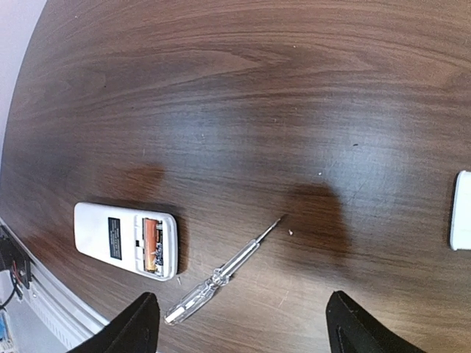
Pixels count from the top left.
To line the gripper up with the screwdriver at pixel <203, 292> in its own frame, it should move 3 centimetres left and 7 centimetres down.
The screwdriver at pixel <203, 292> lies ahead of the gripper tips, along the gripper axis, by 6 centimetres.
